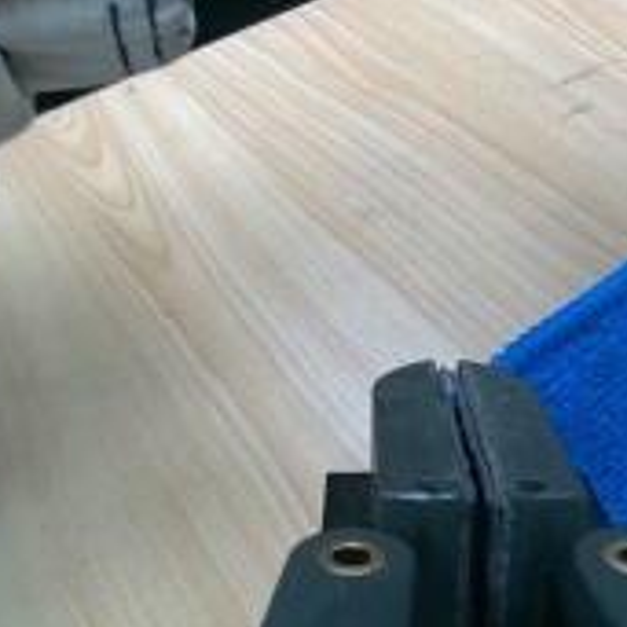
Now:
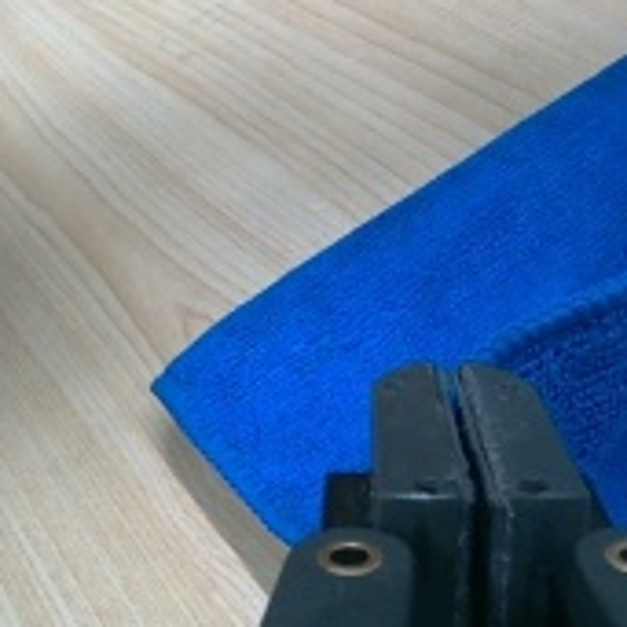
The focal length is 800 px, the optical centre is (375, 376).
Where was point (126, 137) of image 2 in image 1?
[305, 302]
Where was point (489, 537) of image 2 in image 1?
on the gripper
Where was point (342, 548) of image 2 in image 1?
on the gripper
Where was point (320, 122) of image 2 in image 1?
[514, 315]
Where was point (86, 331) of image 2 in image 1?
[266, 537]
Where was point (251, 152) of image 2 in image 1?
[440, 340]
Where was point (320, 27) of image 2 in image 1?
[509, 198]
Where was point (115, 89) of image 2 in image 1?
[292, 242]
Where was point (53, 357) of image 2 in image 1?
[231, 564]
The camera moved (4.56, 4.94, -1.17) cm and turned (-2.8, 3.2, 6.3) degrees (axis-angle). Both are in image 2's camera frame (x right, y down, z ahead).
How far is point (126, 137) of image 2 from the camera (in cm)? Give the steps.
Same point in image 1: (305, 302)
Lens distortion: small
Without the rotation = (305, 302) rotated by (2.8, -3.2, -6.3) degrees = (249, 273)
Disparity in y = 273 - 137 = 136 px
Pixels from centre = 273 - 376 = -103 px
Depth = (focal length * move down - pixels from centre * move ahead) / disparity = (800 * 4.94 - (-103) * (-1.17)) / 136 = (3952 - 120.51) / 136 = 3831.49 / 136 = 28.2 cm
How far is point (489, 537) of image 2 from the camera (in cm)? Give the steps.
Same point in image 1: it moves with the camera, so can't triangulate
Depth by eye: about 7.7 cm
